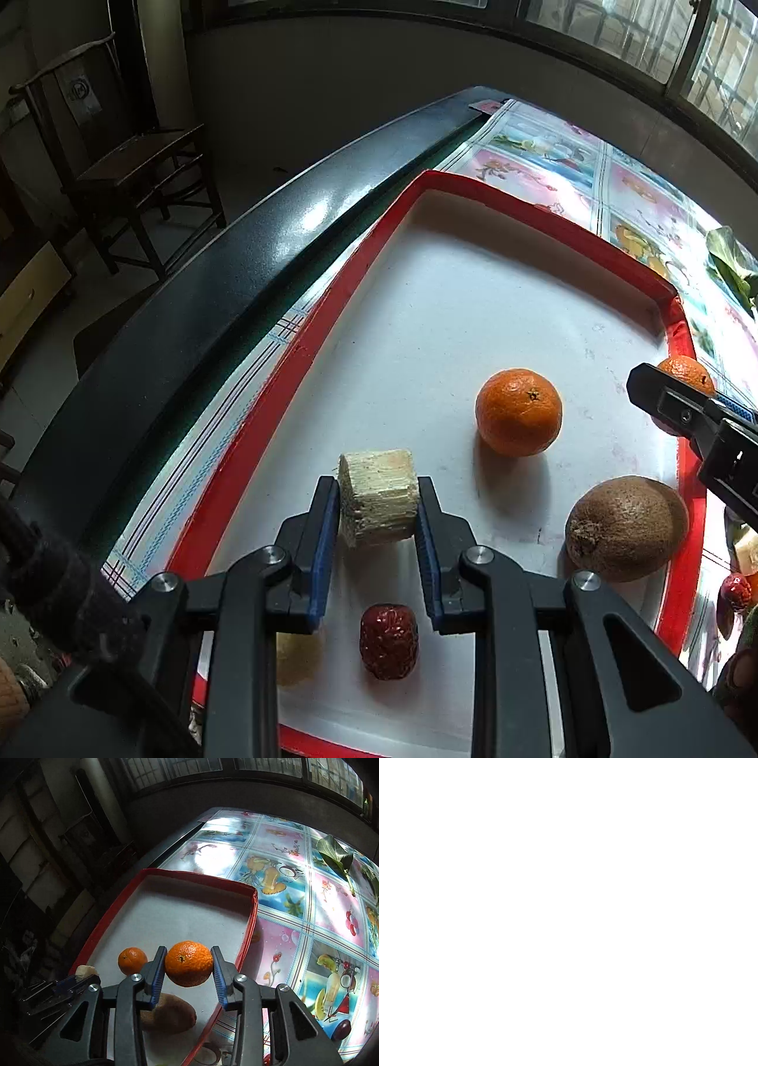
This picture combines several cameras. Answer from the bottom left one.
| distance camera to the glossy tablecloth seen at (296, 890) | 17.9 centimetres. |
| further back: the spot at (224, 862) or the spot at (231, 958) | The spot at (224, 862). |
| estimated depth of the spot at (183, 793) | 98.2 centimetres. |
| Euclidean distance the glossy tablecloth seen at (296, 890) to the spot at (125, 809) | 190.7 centimetres. |
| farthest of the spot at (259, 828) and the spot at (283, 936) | The spot at (259, 828). |
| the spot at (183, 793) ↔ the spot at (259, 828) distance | 113.1 centimetres. |
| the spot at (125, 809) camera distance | 131.0 centimetres. |
